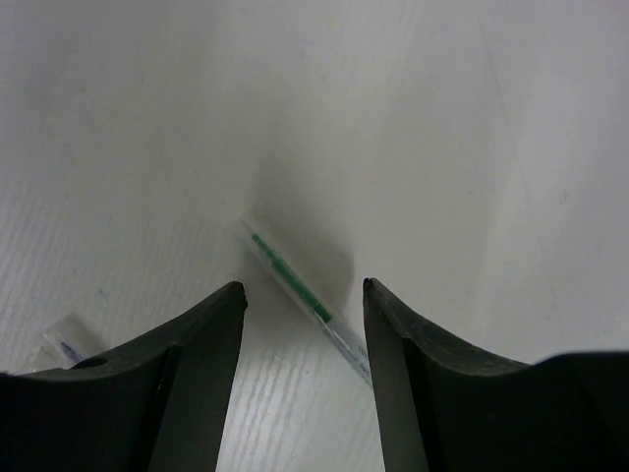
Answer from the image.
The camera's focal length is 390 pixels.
1. What is the distance between the camera and the spot at pixel <90, 26>?
0.127 m
2. Say how far the spot at pixel <164, 305> is from the spot at pixel <581, 321>.
0.203 m
3. Less than 0.078 m between the lens and the spot at pixel <484, 249>?
no
4. What's the camera's distance to the spot at pixel <581, 321>?
0.200 m
5. Tell me how far into the scene the spot at pixel <596, 109> sits, measured from the camera.
0.186 m
